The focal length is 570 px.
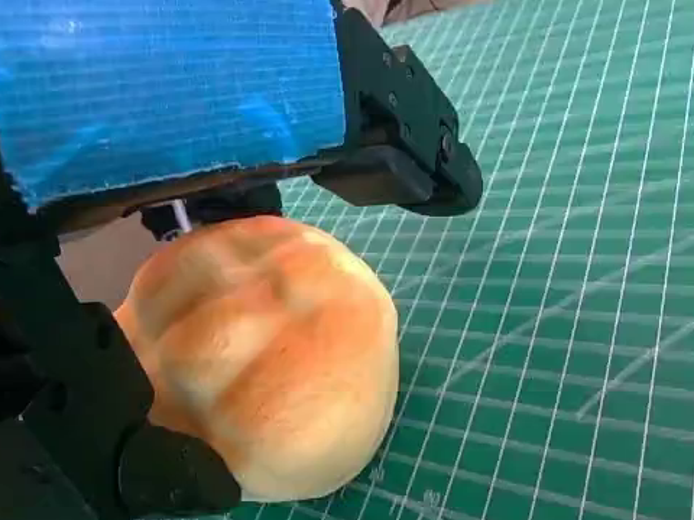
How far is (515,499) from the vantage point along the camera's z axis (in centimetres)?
12.3

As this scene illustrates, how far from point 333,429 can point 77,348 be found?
5.5 cm

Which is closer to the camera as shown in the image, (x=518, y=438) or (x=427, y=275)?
(x=518, y=438)

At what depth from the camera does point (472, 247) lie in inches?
7.15

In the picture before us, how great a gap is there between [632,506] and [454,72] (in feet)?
0.668

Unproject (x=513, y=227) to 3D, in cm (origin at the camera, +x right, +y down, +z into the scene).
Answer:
(5.3, -1.0, 17.9)

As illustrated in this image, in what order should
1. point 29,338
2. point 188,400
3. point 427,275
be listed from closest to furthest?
point 29,338
point 188,400
point 427,275

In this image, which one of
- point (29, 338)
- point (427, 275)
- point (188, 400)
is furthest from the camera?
point (427, 275)

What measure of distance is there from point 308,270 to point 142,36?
0.070 meters

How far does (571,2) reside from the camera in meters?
0.259

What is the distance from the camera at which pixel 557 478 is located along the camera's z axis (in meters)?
0.122

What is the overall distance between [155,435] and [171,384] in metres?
0.027

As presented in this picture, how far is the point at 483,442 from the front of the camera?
13.5cm

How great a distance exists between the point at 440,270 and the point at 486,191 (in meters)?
0.036

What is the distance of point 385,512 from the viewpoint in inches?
5.28

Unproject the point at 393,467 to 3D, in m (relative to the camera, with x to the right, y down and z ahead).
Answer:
(0.012, 0.052, 0.141)

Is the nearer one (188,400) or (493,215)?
(188,400)

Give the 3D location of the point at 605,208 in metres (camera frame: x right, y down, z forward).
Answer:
(0.076, -0.015, 0.167)

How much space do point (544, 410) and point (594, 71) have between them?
14.3 centimetres

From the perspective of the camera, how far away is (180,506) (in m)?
0.090

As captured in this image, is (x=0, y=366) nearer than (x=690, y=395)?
Yes

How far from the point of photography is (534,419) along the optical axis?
134 millimetres

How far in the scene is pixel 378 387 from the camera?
0.121 m
